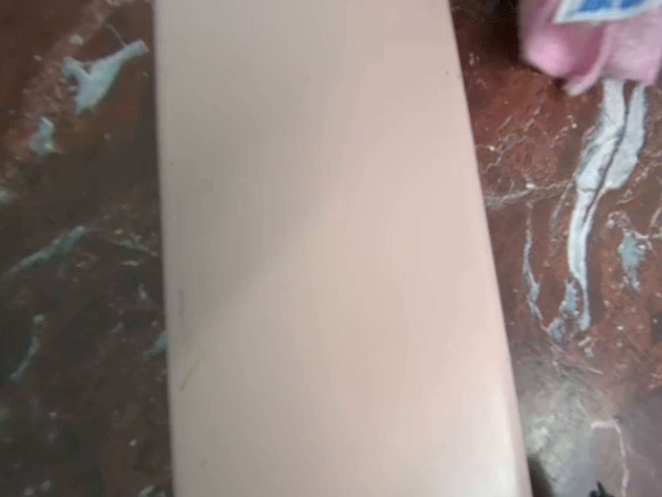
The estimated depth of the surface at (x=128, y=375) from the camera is 11.2 centimeters.
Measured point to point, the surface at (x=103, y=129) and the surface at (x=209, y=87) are 4.9 centimeters apart.
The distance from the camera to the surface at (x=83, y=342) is 11.5 centimeters.
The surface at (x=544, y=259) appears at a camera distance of 11.1 centimeters.
